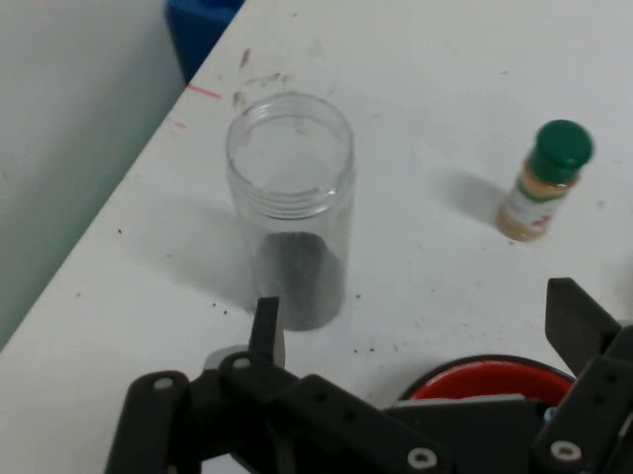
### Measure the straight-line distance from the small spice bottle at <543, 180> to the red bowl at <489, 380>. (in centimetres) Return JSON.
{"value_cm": 13.4}

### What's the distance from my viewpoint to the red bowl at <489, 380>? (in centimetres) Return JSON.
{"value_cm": 35.6}

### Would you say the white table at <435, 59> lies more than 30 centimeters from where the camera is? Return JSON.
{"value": true}

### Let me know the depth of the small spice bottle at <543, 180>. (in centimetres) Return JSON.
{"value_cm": 38.9}

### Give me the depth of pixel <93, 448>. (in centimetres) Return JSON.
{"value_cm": 38.5}

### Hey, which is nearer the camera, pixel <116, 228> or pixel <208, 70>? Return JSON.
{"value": "pixel <116, 228>"}

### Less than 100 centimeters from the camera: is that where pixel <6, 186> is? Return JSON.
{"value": true}

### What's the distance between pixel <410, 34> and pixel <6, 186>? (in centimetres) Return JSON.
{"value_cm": 40.1}

